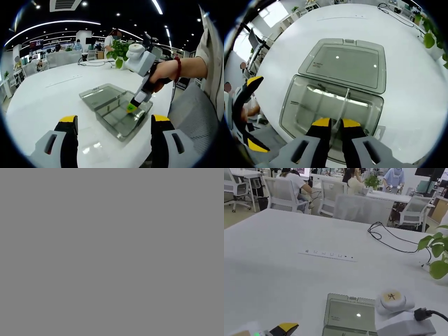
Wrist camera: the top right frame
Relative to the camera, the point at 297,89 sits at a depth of 0.144 metres.
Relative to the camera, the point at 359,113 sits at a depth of 0.126 metres.
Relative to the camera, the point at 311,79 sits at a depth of 0.131 metres.
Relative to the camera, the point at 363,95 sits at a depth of 0.109 metres.
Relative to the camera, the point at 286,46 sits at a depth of 0.280 metres.
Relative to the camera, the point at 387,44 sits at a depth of 0.159 metres.
